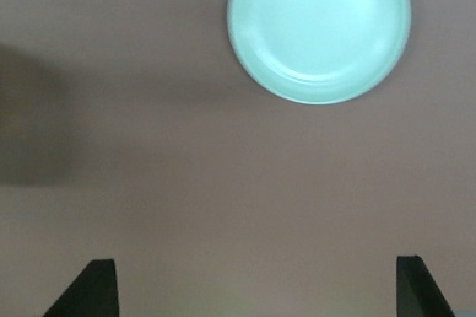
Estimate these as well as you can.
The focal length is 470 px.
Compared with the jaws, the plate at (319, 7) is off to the right.
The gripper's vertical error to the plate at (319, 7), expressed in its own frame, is 0.095m up.
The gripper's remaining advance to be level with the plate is 0.399m.
